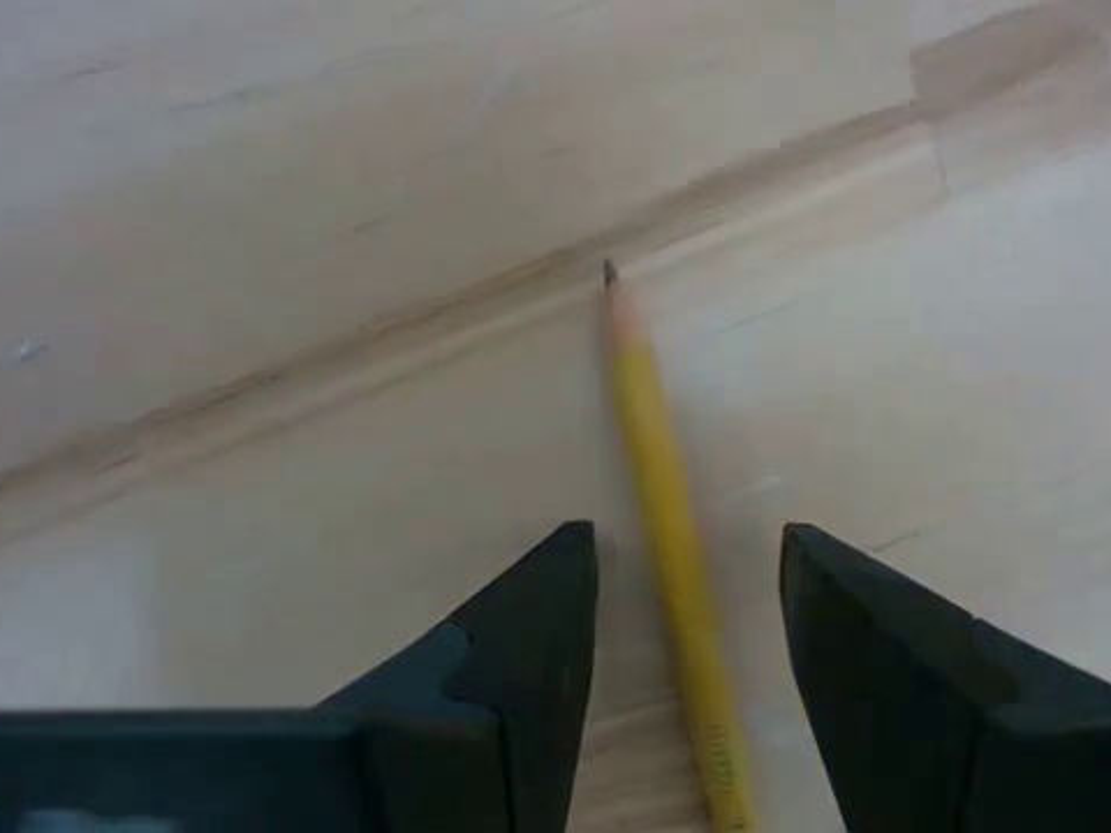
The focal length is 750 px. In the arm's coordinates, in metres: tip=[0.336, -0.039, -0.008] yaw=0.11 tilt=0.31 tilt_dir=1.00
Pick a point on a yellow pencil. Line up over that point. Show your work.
Yellow pencil: at (663, 521)
Going straight down, the gripper lands at: (688, 554)
Error right in the picture ≈ -0.007 m
Error up in the picture ≈ 0.008 m
Picture right, in the arm's axes = (cos(yaw), sin(yaw)) = (cos(0.11), sin(0.11)) = (0.994, 0.110)
Picture up, in the arm's axes = (-sin(yaw), cos(yaw)) = (-0.110, 0.994)
Move = error right × picture right + error up × picture up = -0.007 × (0.994, 0.110) + 0.008 × (-0.110, 0.994) = (-0.008, 0.007) m
New position = tip + move = (0.336, -0.039) + (-0.008, 0.007) = (0.328, -0.032) m
Distance to move = √((-0.008)² + 0.007²) = 0.011 m
Lined up before moving (within 0.02 m)? 0.011 < 0.02, so yes
